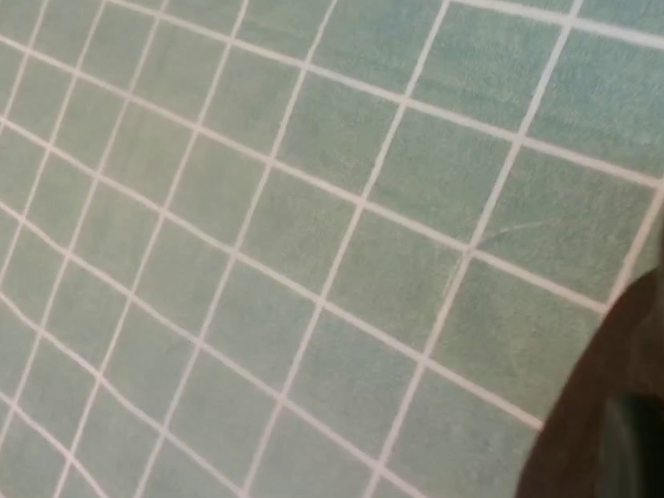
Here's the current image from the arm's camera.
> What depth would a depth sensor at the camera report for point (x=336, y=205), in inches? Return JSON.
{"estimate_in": 10.5}
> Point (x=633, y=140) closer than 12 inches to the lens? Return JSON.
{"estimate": true}
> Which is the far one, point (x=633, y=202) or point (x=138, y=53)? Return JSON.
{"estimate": "point (x=138, y=53)"}
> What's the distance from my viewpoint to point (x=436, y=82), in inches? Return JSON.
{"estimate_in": 9.8}
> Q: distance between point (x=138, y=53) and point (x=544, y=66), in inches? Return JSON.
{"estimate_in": 8.0}
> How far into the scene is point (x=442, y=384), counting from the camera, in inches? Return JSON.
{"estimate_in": 9.0}
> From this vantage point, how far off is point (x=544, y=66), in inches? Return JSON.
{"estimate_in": 8.9}
